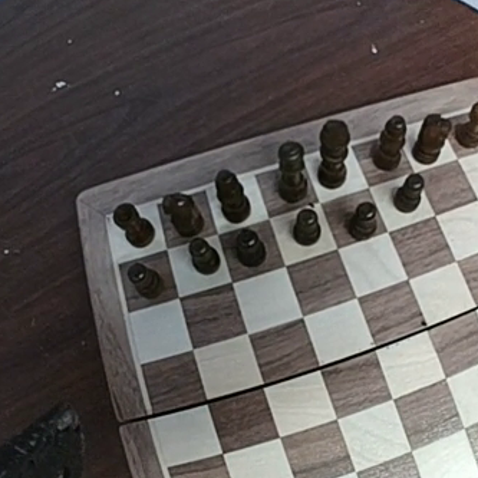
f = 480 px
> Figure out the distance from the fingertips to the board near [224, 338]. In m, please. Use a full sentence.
Measured at the fingertips, my distance to the board near [224, 338] is 0.160m.
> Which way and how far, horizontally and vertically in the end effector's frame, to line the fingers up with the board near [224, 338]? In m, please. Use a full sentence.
It's 0.032m to the left and 0.086m down in the gripper's frame.
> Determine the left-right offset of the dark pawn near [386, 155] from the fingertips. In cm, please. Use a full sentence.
Lining my fingers up with the dark pawn near [386, 155] takes a sideways move of 5.9cm to the right.
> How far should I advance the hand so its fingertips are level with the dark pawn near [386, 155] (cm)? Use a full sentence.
Along where the gripper points, the separation between its tips and the dark pawn near [386, 155] is 19.8cm.
